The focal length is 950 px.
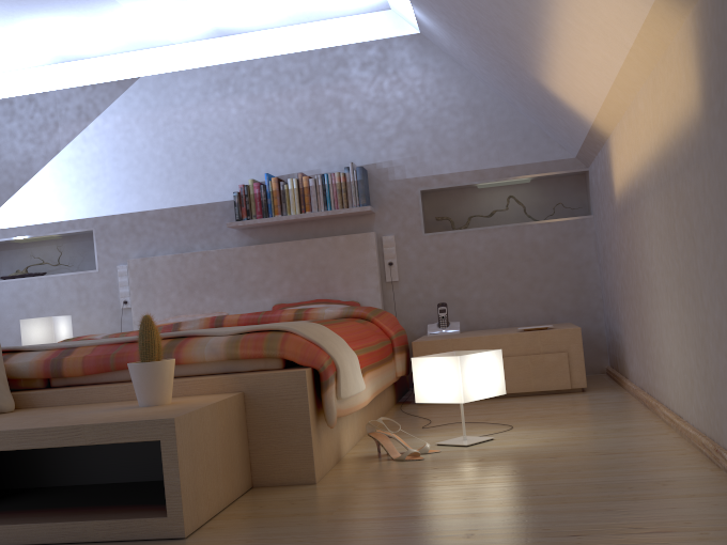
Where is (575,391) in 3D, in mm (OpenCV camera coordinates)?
(1079, 609, 4925)

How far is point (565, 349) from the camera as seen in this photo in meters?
4.90

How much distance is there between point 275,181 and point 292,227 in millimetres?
350

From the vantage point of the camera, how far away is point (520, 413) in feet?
14.0

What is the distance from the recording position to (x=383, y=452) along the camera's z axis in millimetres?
3478

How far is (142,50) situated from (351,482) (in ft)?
13.8

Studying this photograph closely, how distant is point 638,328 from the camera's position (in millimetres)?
4279

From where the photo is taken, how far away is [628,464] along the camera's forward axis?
286 cm

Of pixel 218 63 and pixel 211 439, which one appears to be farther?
pixel 218 63

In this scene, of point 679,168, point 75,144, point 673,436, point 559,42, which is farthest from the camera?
point 75,144

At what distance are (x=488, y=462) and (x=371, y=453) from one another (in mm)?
533

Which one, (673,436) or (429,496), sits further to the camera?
(673,436)

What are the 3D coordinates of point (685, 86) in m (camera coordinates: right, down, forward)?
(0.91, -0.53, 2.76)

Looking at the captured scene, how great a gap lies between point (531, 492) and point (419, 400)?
98 centimetres

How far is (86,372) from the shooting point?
316 cm

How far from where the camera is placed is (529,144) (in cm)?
588

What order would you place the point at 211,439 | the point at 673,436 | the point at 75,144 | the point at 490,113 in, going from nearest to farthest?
the point at 211,439 < the point at 673,436 < the point at 490,113 < the point at 75,144

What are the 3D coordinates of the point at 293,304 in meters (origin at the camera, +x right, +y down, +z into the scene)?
(-0.44, 0.20, 5.90)

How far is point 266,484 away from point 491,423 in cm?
133

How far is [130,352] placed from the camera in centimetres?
316

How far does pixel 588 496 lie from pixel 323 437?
0.97 m

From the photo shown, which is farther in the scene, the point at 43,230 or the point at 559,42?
the point at 43,230

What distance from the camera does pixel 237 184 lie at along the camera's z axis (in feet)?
20.2
